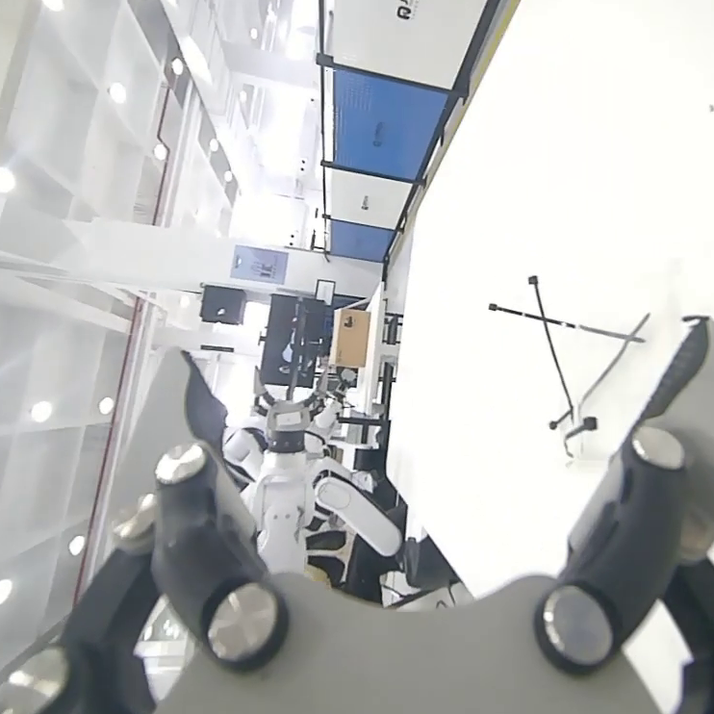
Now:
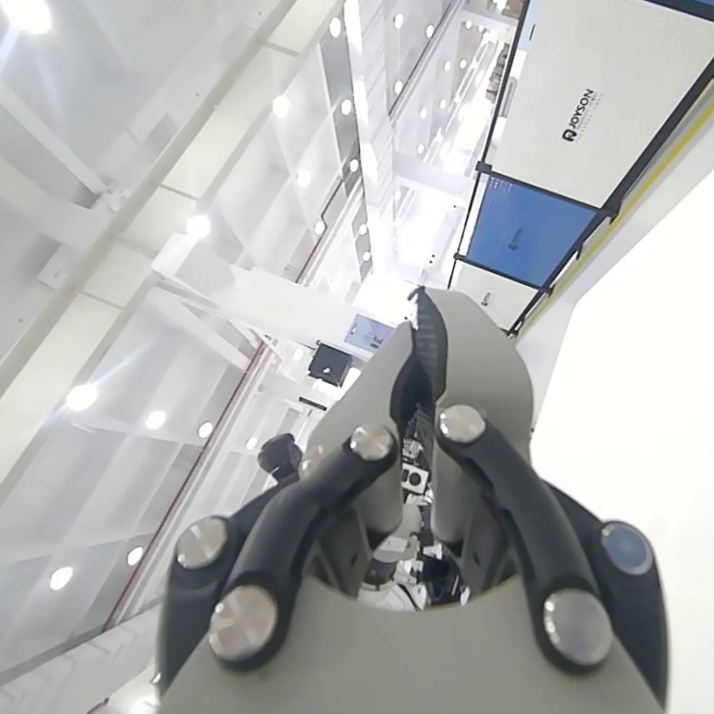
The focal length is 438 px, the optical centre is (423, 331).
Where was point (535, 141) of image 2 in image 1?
[372, 23]
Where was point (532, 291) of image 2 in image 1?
[407, 185]
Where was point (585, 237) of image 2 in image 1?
[444, 122]
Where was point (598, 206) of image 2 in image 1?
[448, 87]
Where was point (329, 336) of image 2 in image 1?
[212, 275]
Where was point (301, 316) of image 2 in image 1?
[173, 261]
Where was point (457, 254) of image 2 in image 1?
[324, 161]
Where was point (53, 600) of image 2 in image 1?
[1, 613]
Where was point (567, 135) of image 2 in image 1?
[401, 12]
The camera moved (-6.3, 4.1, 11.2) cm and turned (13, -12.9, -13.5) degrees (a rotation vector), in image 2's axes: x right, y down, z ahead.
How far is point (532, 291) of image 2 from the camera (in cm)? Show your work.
Same point in image 1: (407, 185)
Lens distortion: small
Corrected for the turn = (407, 185) rotated by (-13, 12.9, 13.5) degrees = (527, 298)
Shift in y = 298 − 291 = 7 px, too small to triangulate
Depth ≈ 443.9 cm
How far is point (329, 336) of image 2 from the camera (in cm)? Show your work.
Same point in image 1: (212, 275)
Lens distortion: small
Corrected for the turn = (212, 275) rotated by (-13, 12.9, 13.5) degrees = (330, 342)
Shift in y = 342 − 336 = 6 px, too small to triangulate
Depth ≈ 578.7 cm
